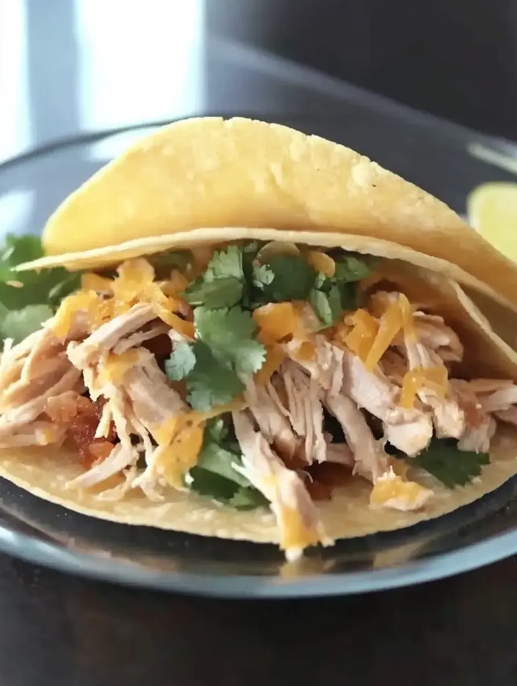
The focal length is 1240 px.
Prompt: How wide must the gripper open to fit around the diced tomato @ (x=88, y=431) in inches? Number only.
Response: 0.5

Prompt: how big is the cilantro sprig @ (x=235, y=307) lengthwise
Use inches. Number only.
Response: 2.2

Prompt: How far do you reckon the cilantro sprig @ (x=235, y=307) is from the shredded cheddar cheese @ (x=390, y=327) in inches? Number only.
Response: 1.6

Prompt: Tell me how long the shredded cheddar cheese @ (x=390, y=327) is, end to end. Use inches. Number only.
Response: 0.9

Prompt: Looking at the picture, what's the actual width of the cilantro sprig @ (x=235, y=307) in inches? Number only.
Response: 1.2

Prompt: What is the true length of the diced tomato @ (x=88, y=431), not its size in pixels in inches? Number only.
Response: 0.7

